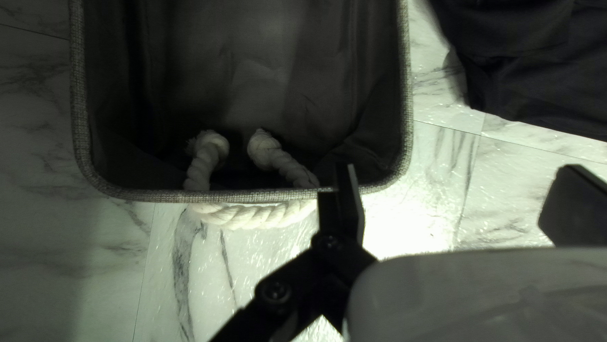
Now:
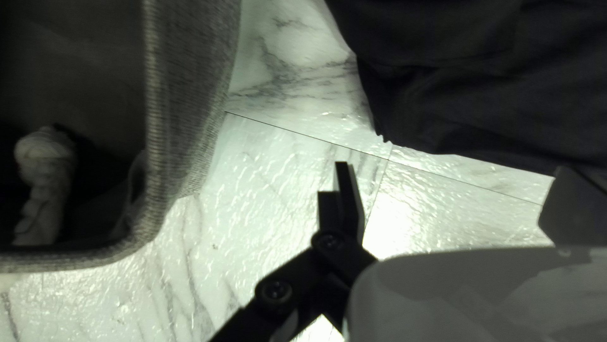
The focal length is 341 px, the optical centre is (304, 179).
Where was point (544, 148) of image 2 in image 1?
[594, 116]
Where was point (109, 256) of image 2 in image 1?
[384, 184]
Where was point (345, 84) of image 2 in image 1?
[447, 82]
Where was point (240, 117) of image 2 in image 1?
hidden
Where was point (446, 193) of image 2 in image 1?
[523, 157]
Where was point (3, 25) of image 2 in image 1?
[229, 63]
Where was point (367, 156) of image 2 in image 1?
[465, 134]
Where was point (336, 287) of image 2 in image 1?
on the gripper
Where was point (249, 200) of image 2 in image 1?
hidden
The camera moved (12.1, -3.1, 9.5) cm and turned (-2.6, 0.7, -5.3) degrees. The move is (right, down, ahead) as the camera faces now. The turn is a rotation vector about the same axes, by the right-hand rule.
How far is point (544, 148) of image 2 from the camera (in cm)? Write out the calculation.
Same point in image 1: (594, 116)
Lens distortion: small
Without the rotation = (594, 116) rotated by (2.6, -0.7, 5.3) degrees = (594, 128)
Disparity in x = 594 − 544 = 50 px
Pixels from centre = 594 − 304 = 290 px
Depth = (focal length × move right − pixels from centre × move ahead) / disparity = (341 × 12.1 − 290 × 9.5) / 50 = (4126.1 − 2755) / 50 = 1371.1 / 50 = 27.4 cm
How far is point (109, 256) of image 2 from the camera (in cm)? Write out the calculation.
Same point in image 1: (384, 184)
Lens distortion: small
Without the rotation = (384, 184) rotated by (2.6, -0.7, 5.3) degrees = (380, 176)
Disparity in x = 380 − 109 = 271 px
Pixels from centre = 380 − 304 = 76 px
Depth = (focal length × move right − pixels from centre × move ahead) / disparity = (341 × 12.1 − 76 × 9.5) / 271 = (4126.1 − 722) / 271 = 3404.1 / 271 = 12.6 cm
